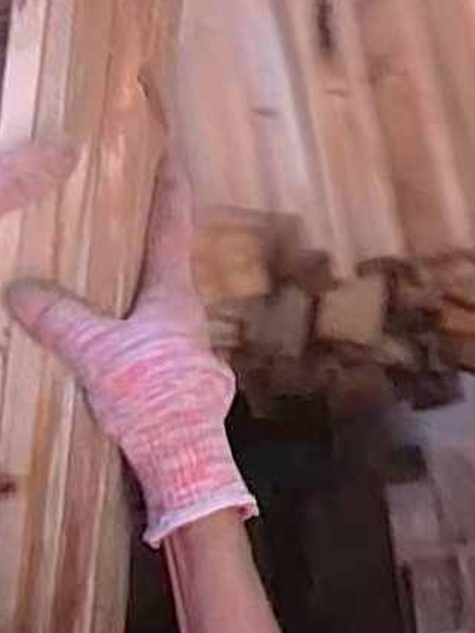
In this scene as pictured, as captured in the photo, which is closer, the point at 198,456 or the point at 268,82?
the point at 198,456

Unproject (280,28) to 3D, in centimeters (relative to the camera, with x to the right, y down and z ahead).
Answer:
(3.9, -26.1, 78.0)

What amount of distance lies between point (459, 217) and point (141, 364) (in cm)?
43.0

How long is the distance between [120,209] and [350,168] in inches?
14.45

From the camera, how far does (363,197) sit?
0.759 meters

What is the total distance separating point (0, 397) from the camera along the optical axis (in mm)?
458

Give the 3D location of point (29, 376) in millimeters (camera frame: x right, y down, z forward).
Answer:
(-105, 30, 457)

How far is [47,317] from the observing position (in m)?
0.430

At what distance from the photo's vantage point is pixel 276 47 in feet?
2.540

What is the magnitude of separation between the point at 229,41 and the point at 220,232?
175mm

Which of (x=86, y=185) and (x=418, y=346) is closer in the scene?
(x=86, y=185)

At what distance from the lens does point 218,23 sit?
761mm

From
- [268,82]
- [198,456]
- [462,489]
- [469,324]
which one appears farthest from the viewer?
[469,324]

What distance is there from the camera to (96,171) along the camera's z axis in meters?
0.435

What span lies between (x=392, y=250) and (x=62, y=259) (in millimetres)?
375

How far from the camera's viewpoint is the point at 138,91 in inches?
17.48

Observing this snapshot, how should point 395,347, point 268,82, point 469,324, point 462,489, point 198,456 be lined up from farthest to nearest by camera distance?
point 395,347 → point 469,324 → point 268,82 → point 462,489 → point 198,456

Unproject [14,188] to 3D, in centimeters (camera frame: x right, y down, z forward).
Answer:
(-11.1, -6.3, 43.5)

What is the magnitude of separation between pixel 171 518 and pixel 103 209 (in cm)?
15.0

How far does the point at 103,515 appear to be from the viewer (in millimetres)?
453

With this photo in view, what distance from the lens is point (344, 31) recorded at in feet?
2.593

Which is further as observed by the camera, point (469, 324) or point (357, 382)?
point (357, 382)

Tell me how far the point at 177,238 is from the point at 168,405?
0.298 feet
